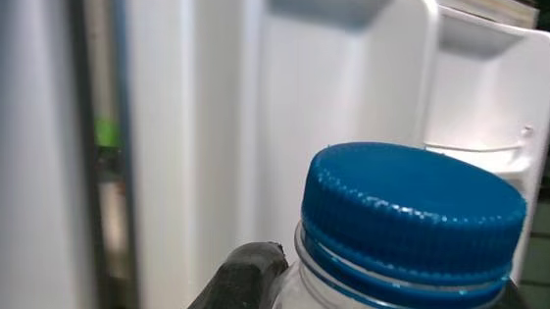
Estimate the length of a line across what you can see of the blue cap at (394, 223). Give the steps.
Actual size ≈ 3.2 cm
Opposite edges: (304, 198), (512, 256)
Size in the image = √((512 - 304)² + (256 - 198)²) = 216 px
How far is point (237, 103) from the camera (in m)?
0.242
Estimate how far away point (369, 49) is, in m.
0.305
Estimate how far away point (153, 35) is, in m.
0.234
